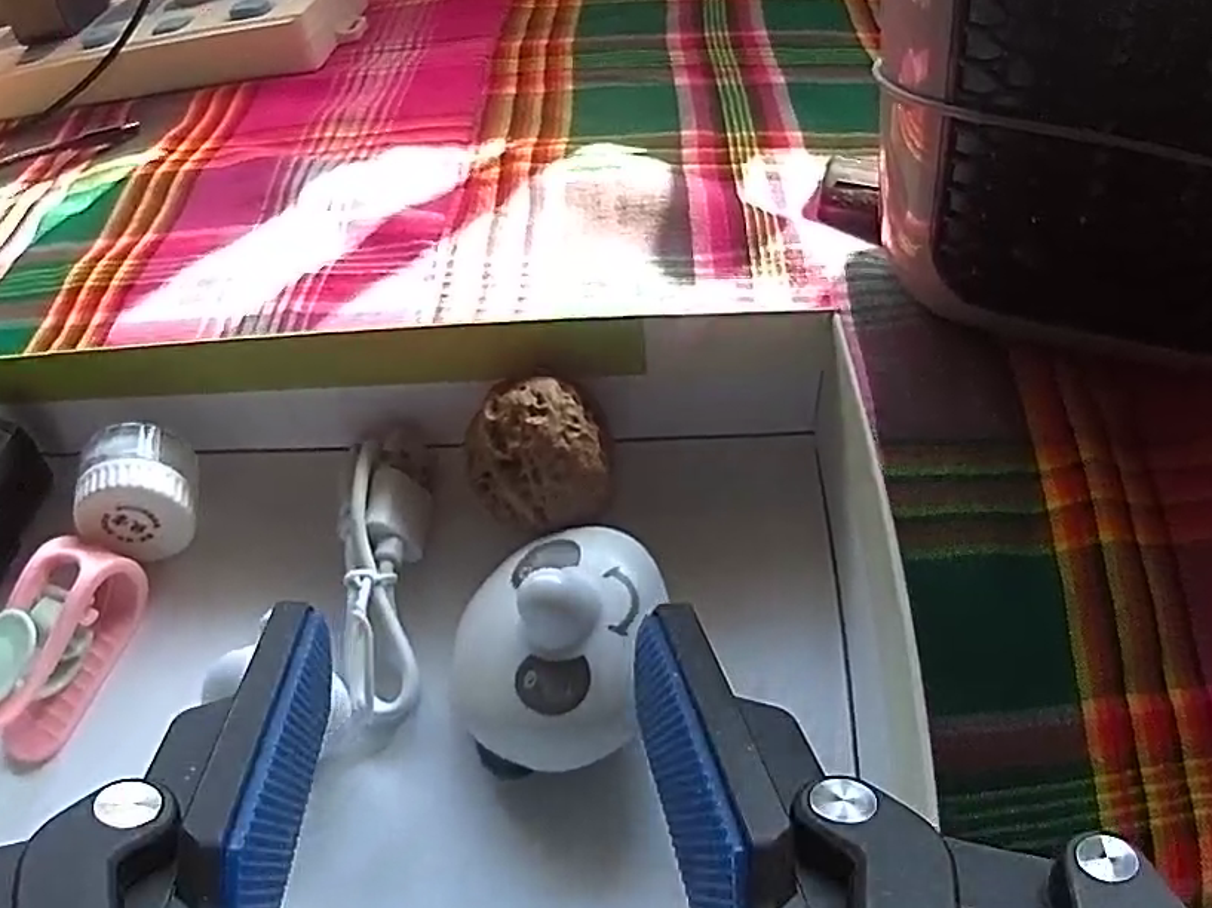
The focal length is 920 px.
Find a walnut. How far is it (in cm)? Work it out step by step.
Location: (534, 444)
Edges: (466, 469), (606, 439)
Span in pixels = √((606 − 466)² + (469 − 439)²) = 143 px
Physical span ≈ 2.7 cm
Depth = focal length × physical span ÷ span in pixels = 920 × 2.7 ÷ 143 = 17.4 cm
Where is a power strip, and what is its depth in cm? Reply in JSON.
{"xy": [287, 17], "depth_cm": 33.9}
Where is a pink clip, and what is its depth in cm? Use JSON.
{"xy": [106, 598], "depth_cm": 17.7}
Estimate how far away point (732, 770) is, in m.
0.081
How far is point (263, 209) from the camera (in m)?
0.282
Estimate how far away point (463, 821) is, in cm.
14.3
